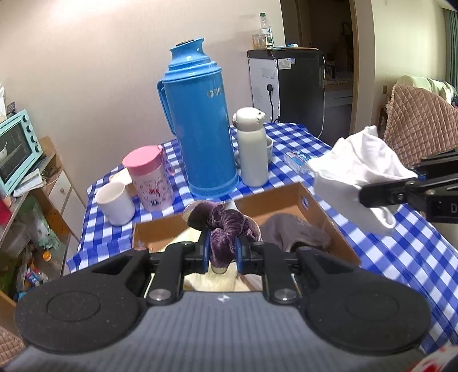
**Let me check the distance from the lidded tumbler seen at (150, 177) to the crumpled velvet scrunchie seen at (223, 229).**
Estimated: 34.4 cm.

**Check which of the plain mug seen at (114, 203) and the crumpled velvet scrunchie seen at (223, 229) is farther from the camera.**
The plain mug is deeper.

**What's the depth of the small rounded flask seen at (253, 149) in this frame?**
Approximately 46.7 cm.

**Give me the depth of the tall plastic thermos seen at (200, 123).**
The tall plastic thermos seen at (200, 123) sits about 41.6 cm away.

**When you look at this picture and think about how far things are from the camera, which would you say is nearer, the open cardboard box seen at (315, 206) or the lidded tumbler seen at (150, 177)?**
The closer one is the open cardboard box.

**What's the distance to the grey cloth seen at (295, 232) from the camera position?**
29.6 cm or so.

